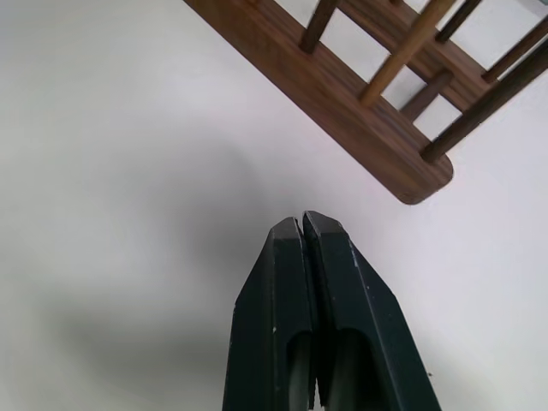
Input: Say the depth of the surface at 252,105. (in inches)
Output: 6.6 inches
Input: Where along the depth axis is the surface at 163,344, counting from the camera in inches?
Output: 3.9 inches
Input: the surface at 289,298 or the surface at 353,152 nearer to camera
Output: the surface at 289,298
Input: Can you tell if the surface at 341,236 is closer to the camera than the surface at 288,146? Write 1 for yes and 0 for no.
Output: 1
Input: How far from the camera would you say the surface at 249,119 is in inches?
Output: 6.4 inches
